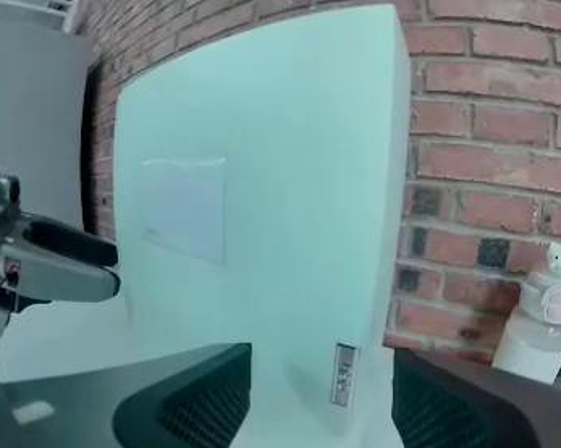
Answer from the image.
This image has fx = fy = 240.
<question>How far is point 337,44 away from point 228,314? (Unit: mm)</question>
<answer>132mm</answer>
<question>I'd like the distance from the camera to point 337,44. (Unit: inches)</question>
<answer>3.3in</answer>
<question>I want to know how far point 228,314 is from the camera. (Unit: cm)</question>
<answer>11.9cm</answer>
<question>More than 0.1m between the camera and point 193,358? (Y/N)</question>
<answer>N</answer>
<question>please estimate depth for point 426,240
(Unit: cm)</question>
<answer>29.6cm</answer>
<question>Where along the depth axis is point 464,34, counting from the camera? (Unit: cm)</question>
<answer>22.3cm</answer>
